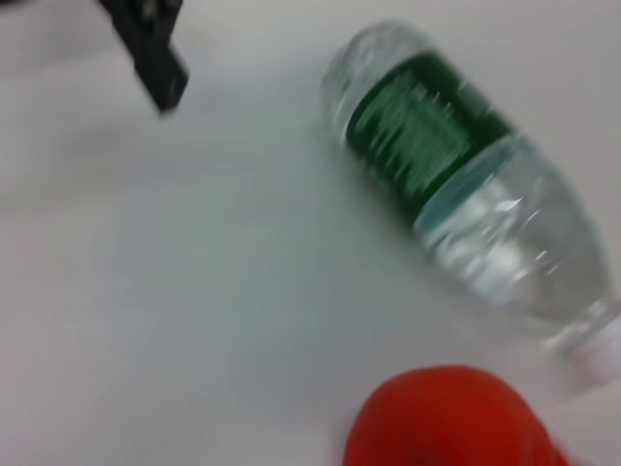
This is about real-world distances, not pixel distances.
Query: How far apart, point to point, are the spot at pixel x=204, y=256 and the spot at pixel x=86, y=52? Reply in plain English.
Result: The segment joining the spot at pixel x=204, y=256 and the spot at pixel x=86, y=52 has a length of 14.4 centimetres.
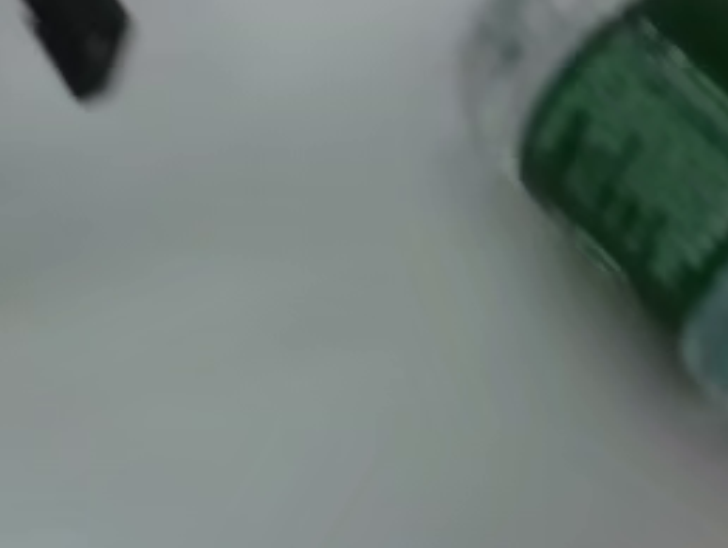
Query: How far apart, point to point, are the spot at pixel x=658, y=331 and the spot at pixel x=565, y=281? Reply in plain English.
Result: The segment joining the spot at pixel x=658, y=331 and the spot at pixel x=565, y=281 has a length of 4.0 centimetres.
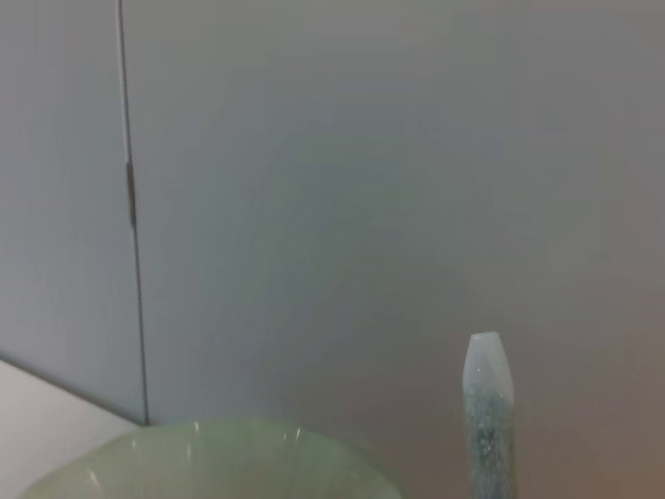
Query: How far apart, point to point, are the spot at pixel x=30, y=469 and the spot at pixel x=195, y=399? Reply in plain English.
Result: The segment joining the spot at pixel x=30, y=469 and the spot at pixel x=195, y=399 has a length of 12.2 centimetres.
